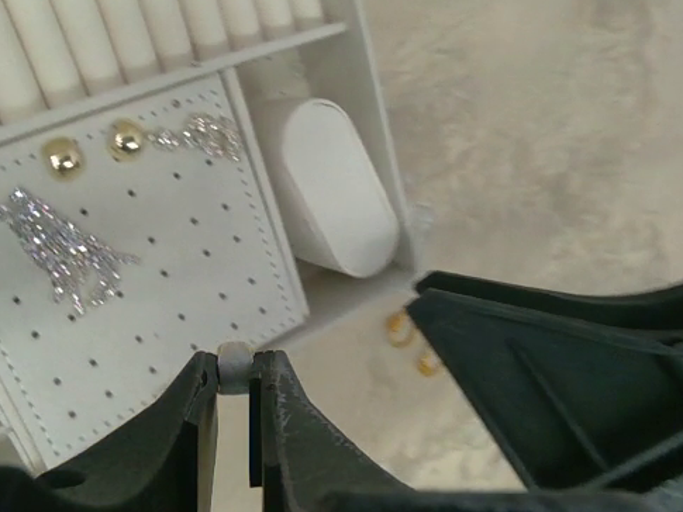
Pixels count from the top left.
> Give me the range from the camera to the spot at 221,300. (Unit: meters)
Around 0.209 m.
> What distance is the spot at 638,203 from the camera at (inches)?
Around 19.6 in.
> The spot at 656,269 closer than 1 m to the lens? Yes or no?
Yes.
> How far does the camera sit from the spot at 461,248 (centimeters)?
Around 39.0 cm.
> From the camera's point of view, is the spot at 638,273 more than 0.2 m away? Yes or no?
Yes.
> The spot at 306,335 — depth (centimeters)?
Around 22.7 cm.
